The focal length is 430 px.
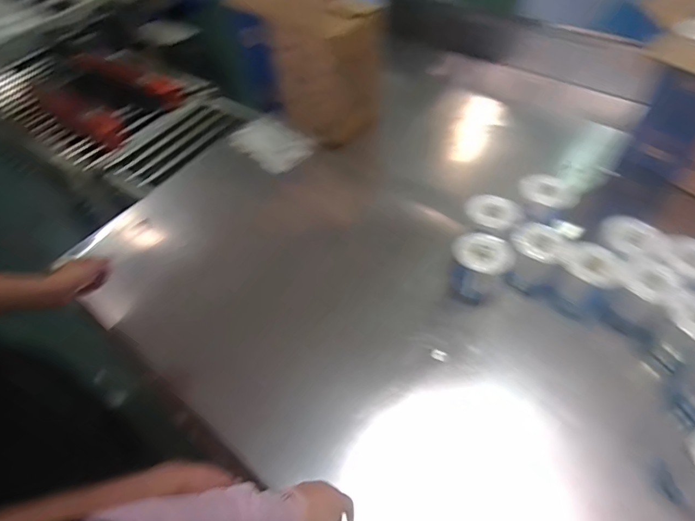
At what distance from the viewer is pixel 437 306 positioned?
1017 millimetres

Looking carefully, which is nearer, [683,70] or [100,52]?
[683,70]

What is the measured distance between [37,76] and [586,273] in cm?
177.5

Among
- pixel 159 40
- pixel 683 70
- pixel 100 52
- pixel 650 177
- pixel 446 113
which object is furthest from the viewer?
pixel 446 113

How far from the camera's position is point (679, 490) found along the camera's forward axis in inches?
28.37

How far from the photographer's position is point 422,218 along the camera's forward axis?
142.0 centimetres

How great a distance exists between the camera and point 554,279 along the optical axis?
0.91 meters

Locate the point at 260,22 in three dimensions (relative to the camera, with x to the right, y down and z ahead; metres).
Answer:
(-0.235, -0.642, 1.137)

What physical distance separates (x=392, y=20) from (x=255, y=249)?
1281mm

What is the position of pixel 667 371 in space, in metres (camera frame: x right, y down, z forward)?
(0.601, 0.210, 0.828)

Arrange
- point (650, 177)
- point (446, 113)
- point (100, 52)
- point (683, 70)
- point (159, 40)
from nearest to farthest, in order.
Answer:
point (683, 70) → point (650, 177) → point (100, 52) → point (159, 40) → point (446, 113)

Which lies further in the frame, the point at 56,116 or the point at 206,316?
the point at 56,116

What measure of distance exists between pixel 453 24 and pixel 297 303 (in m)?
1.55

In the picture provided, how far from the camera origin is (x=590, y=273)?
0.86m

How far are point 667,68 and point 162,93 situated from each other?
177.0 centimetres

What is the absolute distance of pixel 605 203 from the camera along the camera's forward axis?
133.4cm

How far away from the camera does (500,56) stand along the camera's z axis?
2.17 metres

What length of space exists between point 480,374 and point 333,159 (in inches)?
29.32

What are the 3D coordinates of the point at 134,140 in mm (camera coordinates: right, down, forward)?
(-878, -492, 1710)

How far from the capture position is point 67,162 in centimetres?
161.1

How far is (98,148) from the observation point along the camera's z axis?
1.70 meters

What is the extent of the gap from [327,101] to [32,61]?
0.95m
